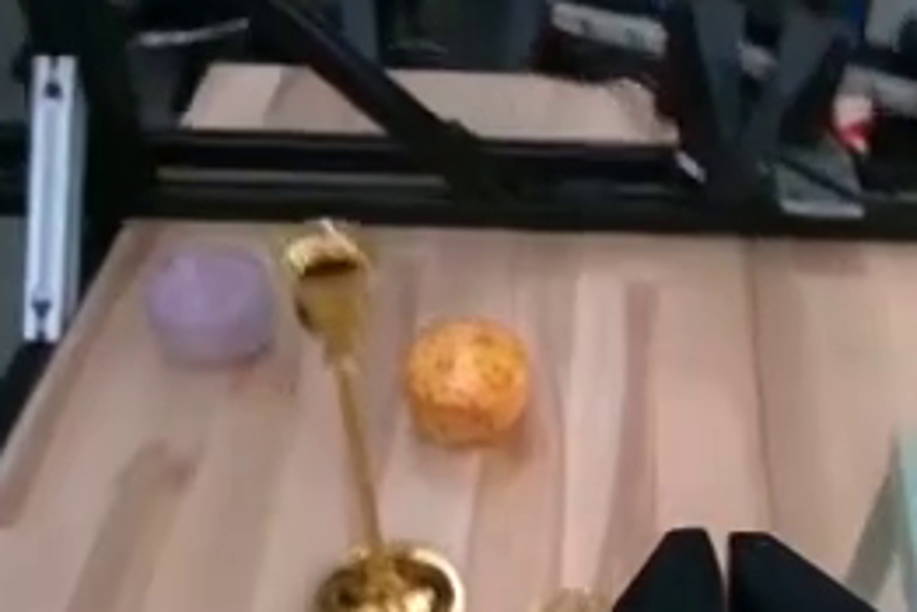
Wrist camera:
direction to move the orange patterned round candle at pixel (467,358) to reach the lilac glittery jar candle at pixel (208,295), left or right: left
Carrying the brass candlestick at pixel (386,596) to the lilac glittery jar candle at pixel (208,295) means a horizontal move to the left in the frame.
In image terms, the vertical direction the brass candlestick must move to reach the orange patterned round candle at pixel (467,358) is up.
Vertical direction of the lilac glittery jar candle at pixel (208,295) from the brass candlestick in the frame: up
